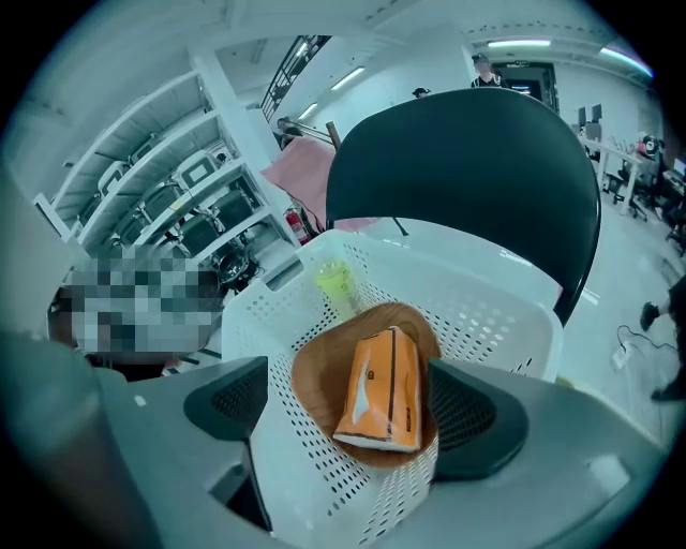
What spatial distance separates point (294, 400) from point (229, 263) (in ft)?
4.68

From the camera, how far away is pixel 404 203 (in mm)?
222

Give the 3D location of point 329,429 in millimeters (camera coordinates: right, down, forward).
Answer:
(-20, 217, 184)

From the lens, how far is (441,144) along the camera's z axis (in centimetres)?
14.5

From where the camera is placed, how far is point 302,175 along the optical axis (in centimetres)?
70.1

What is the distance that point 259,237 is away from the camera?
5.937ft

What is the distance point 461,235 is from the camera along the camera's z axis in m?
1.04

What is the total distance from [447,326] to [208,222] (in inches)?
58.04

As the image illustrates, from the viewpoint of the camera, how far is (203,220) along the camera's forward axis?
93.8 cm

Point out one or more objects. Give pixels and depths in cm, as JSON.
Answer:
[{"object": "bowl", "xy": [316, 381], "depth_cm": 24.2}, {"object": "orange packet", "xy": [381, 391], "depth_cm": 15.8}]

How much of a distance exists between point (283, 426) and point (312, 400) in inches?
2.96

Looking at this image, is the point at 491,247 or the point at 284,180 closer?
the point at 284,180

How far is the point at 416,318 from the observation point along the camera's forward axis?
0.767 ft

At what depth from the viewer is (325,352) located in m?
0.28

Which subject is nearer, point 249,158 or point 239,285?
point 249,158

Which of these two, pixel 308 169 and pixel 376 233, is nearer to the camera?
pixel 308 169

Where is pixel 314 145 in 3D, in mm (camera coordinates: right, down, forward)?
(-121, -560, 556)

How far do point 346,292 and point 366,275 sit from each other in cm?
5.1
